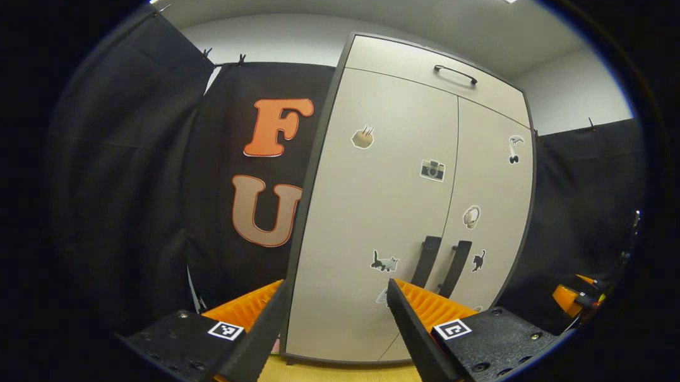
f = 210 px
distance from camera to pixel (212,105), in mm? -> 793 mm
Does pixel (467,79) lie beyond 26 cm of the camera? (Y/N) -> Y
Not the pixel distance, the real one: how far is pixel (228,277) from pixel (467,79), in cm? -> 128.2 cm
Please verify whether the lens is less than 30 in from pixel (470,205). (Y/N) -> Y
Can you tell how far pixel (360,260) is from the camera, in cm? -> 32.4 cm
